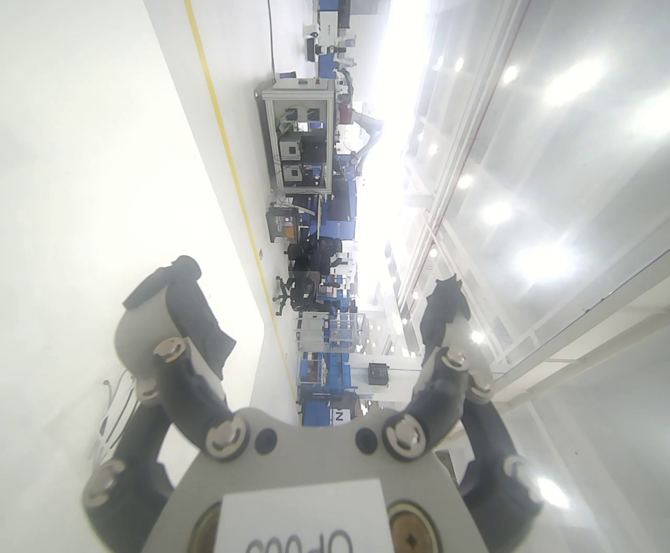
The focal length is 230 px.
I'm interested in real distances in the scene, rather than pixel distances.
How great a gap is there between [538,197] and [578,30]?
198.8cm

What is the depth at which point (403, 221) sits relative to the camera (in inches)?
257.93

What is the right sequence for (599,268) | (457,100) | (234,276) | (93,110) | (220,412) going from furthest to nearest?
(457,100) > (599,268) > (234,276) > (93,110) > (220,412)

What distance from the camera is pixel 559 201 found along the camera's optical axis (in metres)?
3.162

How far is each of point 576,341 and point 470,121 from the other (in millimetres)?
4464

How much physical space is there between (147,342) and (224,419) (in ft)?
0.141

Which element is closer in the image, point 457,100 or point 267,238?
point 267,238

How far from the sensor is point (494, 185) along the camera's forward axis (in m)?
4.330

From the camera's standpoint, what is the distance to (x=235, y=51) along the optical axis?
79.14 inches

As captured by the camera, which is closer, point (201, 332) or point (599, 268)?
point (201, 332)

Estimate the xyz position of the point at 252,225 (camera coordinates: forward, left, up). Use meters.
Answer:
(2.665, 0.802, 0.561)

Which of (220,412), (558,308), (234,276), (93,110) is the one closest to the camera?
(220,412)

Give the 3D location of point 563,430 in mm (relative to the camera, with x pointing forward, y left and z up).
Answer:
(3538, -3652, -2361)

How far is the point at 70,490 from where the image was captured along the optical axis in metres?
0.237

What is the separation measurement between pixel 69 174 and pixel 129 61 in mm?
187

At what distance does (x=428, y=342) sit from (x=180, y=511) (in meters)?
0.097

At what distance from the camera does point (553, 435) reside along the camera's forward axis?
11.921 ft

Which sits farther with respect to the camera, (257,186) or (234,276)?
(257,186)

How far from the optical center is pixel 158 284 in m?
0.099

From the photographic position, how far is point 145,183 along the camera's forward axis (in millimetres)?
336

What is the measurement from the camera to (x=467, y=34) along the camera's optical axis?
15.505 feet

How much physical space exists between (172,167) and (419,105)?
24.774 ft

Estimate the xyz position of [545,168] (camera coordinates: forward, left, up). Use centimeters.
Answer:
(337.8, -322.9, 152.6)
